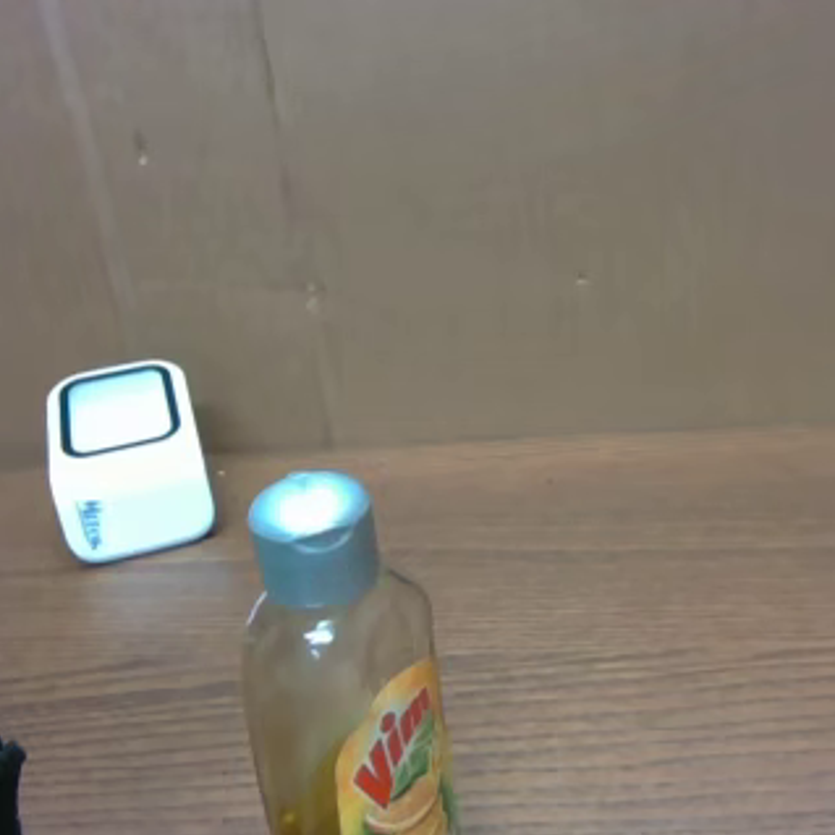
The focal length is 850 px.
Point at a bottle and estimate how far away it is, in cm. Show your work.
Pixel: (357, 718)
Edges: (248, 723), (440, 696)
Apparent size = √((440 − 248)² + (723 − 696)²) = 194 px
Real size ≈ 5.2 cm
Distance from the camera = focal length × real size / apparent size = 850 × 5.2 / 194 = 22.8 cm
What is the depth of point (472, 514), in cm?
54.1
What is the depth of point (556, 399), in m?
0.63
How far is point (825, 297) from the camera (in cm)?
57.7
